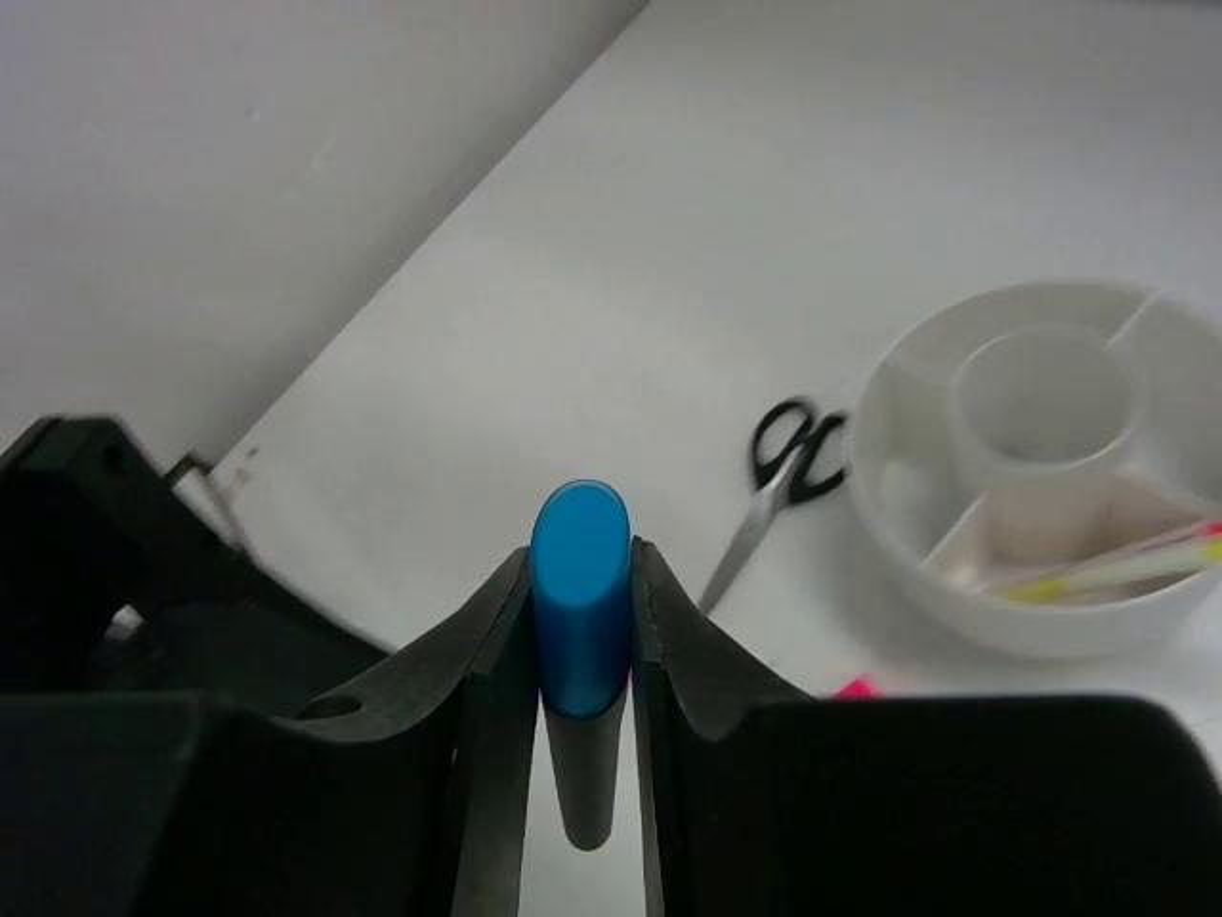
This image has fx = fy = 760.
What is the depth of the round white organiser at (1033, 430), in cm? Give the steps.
Actual size ≈ 15.5 cm
Edge pixels: (1034, 283), (1034, 656)
Apparent size = 656 - 283 = 373 px
Depth = focal length · actual size / apparent size = 760 · 15.5 / 373 = 31.6 cm
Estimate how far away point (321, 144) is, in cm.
66.6
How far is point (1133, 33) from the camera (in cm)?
47.4
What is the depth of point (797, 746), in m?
0.032
